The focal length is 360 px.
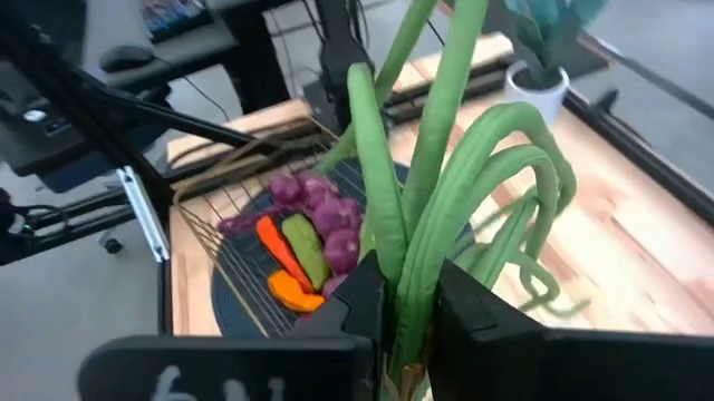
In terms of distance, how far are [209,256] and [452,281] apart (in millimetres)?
545

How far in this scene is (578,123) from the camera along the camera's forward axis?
624 mm

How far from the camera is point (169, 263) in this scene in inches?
22.01

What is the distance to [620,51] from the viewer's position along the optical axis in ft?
6.968

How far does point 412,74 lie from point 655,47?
2192 mm

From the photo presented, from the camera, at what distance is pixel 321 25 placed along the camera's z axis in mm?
516

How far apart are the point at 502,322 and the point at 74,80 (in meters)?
0.566

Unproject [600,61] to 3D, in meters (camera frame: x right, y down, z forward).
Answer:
(1.408, -0.823, 2.096)

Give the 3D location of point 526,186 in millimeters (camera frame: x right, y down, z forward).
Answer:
(255, -23, 555)

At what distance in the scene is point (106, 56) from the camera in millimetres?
797

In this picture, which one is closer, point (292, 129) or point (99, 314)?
point (292, 129)

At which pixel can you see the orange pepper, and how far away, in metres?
[279,256], 0.504 metres

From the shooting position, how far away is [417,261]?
85mm

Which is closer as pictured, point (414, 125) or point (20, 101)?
point (414, 125)

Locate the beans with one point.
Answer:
[430, 212]

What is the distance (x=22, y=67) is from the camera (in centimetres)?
41.1

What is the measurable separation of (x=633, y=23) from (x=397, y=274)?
3023mm

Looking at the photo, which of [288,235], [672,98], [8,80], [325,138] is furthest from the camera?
[672,98]

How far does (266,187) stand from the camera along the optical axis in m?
0.617
